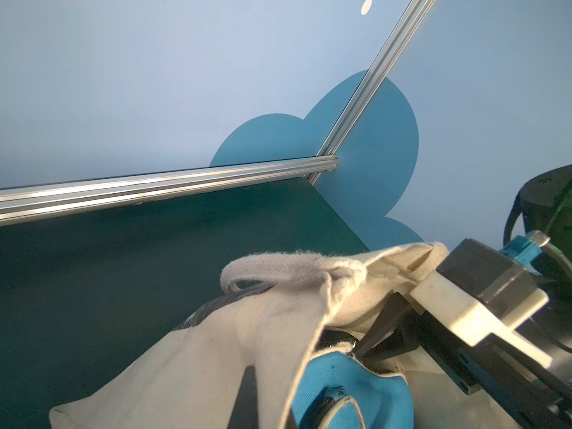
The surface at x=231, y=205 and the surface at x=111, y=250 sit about 25.3 cm from each other.
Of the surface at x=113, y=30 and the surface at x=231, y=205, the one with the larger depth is the surface at x=231, y=205.
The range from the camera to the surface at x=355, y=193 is 76.7 cm.
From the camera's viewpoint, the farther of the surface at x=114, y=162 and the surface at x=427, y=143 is the surface at x=427, y=143.
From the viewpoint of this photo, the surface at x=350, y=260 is 10.0 cm away.
